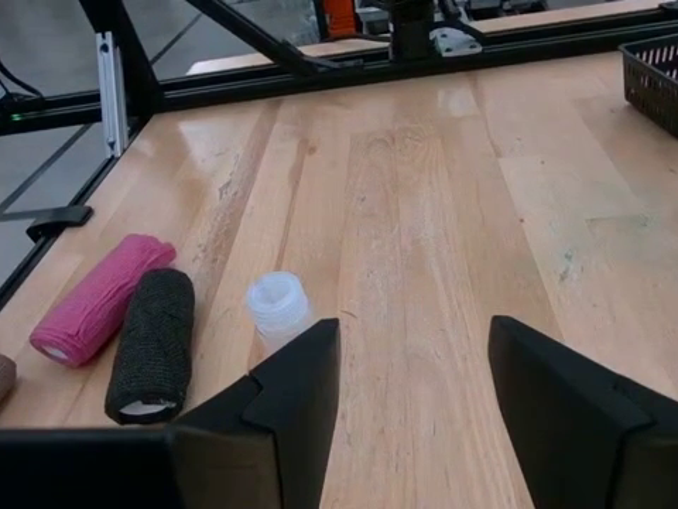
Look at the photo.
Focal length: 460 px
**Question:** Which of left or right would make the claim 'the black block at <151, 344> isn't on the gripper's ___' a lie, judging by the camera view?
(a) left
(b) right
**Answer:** (a) left

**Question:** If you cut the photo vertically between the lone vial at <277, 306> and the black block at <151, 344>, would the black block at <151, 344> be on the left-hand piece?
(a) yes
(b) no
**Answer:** (a) yes

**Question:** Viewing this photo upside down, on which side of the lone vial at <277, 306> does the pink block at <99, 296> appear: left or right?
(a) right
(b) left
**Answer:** (a) right

